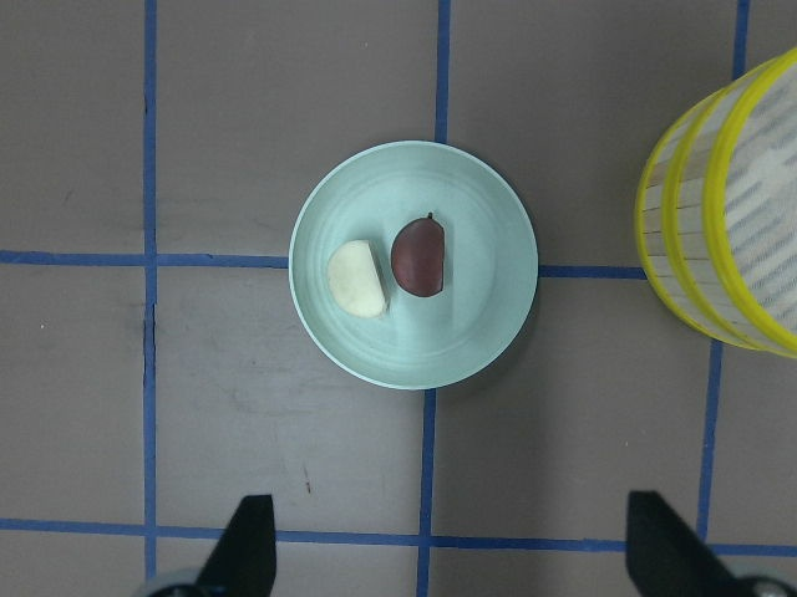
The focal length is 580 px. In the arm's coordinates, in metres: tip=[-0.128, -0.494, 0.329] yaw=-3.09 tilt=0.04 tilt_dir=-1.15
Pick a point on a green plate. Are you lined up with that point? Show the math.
Green plate: at (430, 342)
Going straight down, the gripper lands at: (423, 343)
Error right in the picture ≈ 0.006 m
Error up in the picture ≈ 0.001 m
Picture right, in the arm's axes = (cos(yaw), sin(yaw)) = (cos(-3.09), sin(-3.09)) = (-0.999, -0.052)
Picture up, in the arm's axes = (-sin(yaw), cos(yaw)) = (0.052, -0.999)
Move = error right * picture right + error up * picture up = 0.006 * (-0.999, -0.052) + 0.001 * (0.052, -0.999) = (-0.006, -0.001) m
Goal = tip + move = (-0.128, -0.494) + (-0.006, -0.001) = (-0.134, -0.495) m
Length of the move = sqrt((-0.006)^2 + (-0.001)^2) = 0.006 m
Lined up (within 0.02 m)? 0.006 < 0.02, so yes
